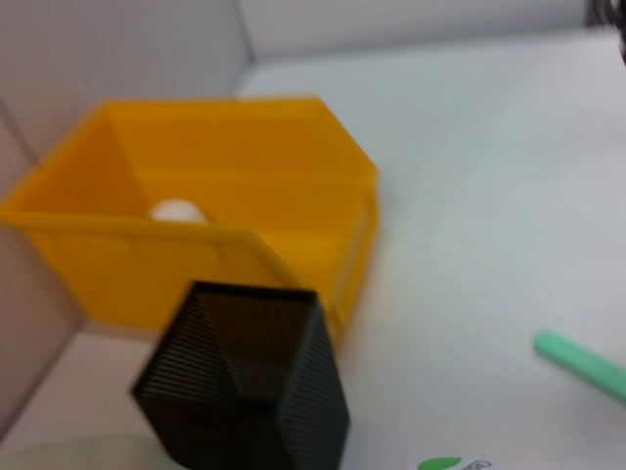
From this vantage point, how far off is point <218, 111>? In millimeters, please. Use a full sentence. In this image, the depth of point <218, 111> is roughly 411 millimetres.
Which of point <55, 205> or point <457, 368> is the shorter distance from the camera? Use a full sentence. Between point <457, 368> and point <55, 205>, the nearer to the camera turns out to be point <457, 368>.
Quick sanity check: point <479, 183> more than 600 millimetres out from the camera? No
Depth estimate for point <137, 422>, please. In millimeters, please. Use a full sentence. The z-distance from the camera to point <137, 422> is 372 millimetres.
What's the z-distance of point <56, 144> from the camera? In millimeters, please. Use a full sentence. The distance between the lens and point <56, 144> is 437 millimetres.
